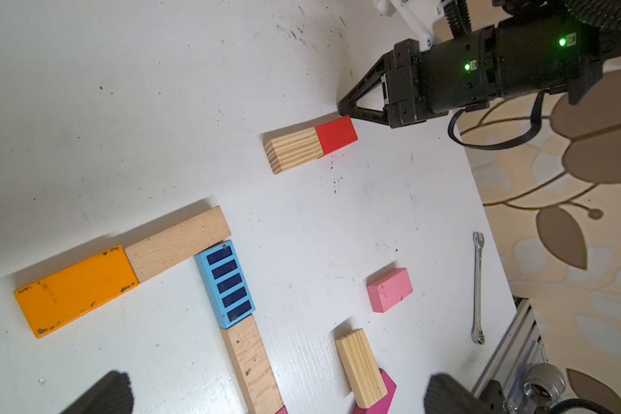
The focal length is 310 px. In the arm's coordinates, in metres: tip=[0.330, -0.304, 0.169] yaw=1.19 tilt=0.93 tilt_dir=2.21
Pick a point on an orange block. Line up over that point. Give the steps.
Orange block: pixel (76, 291)
Spot straight below the gripper: (157, 345)
Gap right in the image ≈ -0.053 m
Gap up in the image ≈ 0.031 m
Image right, in the arm's axes = (cos(yaw), sin(yaw)) = (cos(1.19), sin(1.19)) = (0.372, 0.928)
Image up, in the arm's axes = (-sin(yaw), cos(yaw)) = (-0.928, 0.372)
Move = gap right * image right + gap up * image up = -0.053 * (0.372, 0.928) + 0.031 * (-0.928, 0.372) = (-0.048, -0.038) m
Goal = tip + move = (0.330, -0.304) + (-0.048, -0.038) = (0.282, -0.342) m
Distance to move = sqrt((-0.048)^2 + (-0.038)^2) = 0.061 m
Already lined up (within 0.02 m)? 0.061 >= 0.02, so no
